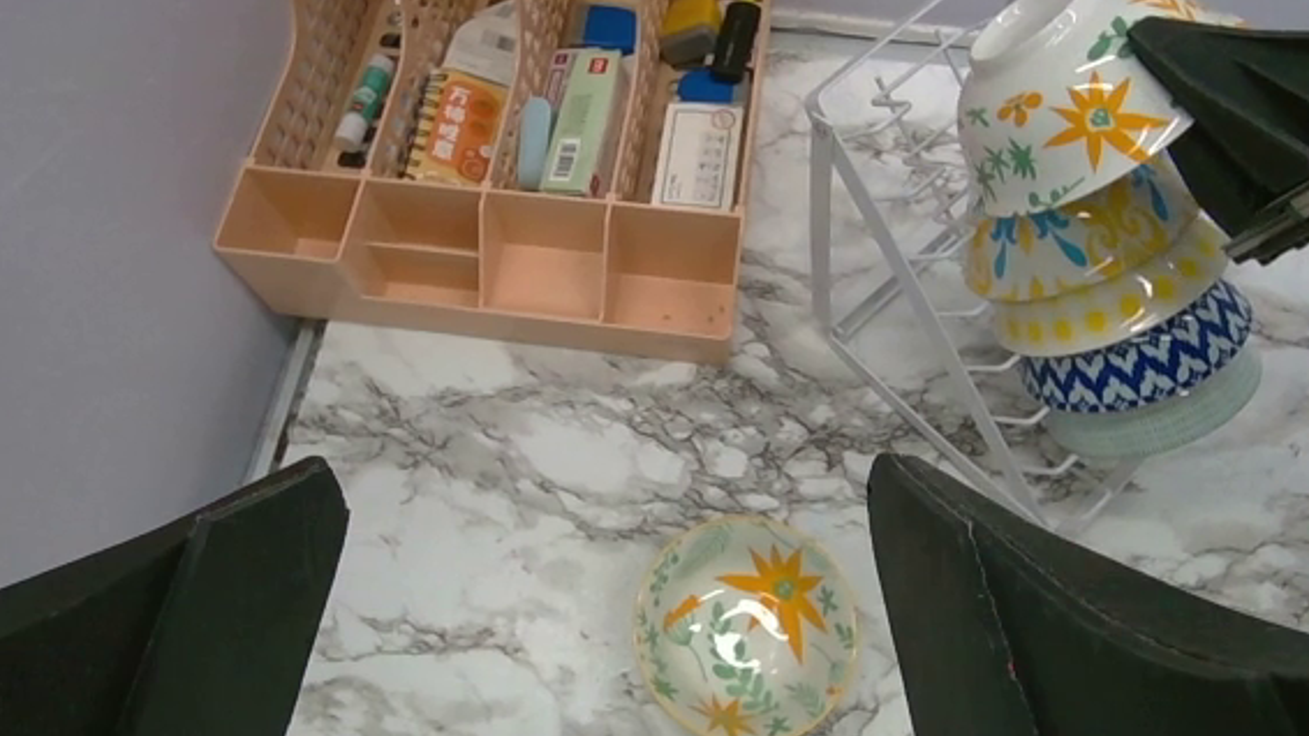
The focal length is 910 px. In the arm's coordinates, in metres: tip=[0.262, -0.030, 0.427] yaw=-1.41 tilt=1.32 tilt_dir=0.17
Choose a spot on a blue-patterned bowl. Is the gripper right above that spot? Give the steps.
Blue-patterned bowl: at (1141, 371)
Spot straight below the gripper: (668, 696)
Offset right in the image ≈ 0.237 m
Offset up in the image ≈ 0.137 m
Image right, in the arm's axes = (cos(yaw), sin(yaw)) = (cos(-1.41), sin(-1.41)) = (0.160, -0.987)
Image up, in the arm's axes = (-sin(yaw), cos(yaw)) = (0.987, 0.160)
Move = offset right × image right + offset up × image up = 0.237 × (0.160, -0.987) + 0.137 × (0.987, 0.160) = (0.173, -0.212) m
Goal = tip + move = (0.262, -0.030) + (0.173, -0.212) = (0.435, -0.242) m
Length of the move = √(0.173² + (-0.212)²) = 0.274 m
Lined up (within 0.02 m)? 0.274 ≥ 0.02, so no
